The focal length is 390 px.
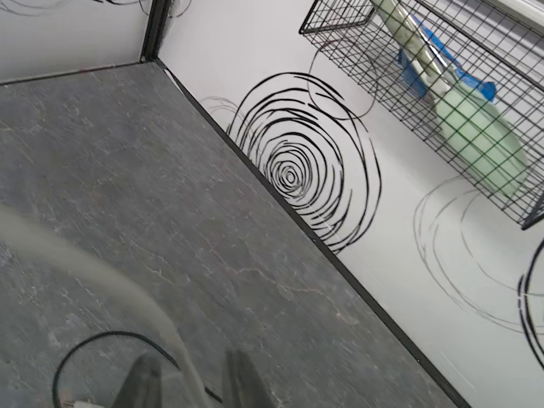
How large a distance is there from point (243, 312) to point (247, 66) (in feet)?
1.39

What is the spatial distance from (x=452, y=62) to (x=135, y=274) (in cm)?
42.3

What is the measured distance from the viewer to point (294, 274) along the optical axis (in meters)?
0.62

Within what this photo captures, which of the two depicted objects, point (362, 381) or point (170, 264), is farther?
point (362, 381)

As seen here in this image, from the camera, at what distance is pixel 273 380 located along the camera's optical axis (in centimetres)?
51.0

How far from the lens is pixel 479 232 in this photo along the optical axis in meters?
0.58

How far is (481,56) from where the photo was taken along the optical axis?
0.47m

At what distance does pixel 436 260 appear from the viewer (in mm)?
626

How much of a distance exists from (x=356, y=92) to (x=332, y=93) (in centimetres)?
4.0

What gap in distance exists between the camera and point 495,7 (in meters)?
0.45

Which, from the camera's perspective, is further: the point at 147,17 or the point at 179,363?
the point at 147,17

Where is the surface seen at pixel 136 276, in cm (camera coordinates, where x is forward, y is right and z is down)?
(49.6, -18.2, 8.9)

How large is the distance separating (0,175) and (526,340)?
725mm

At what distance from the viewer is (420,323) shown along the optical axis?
0.67 m

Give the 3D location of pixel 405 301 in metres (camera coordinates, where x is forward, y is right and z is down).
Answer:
(0.674, 0.194, 0.136)

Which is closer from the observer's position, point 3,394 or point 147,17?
point 3,394

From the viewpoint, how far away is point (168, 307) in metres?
0.49
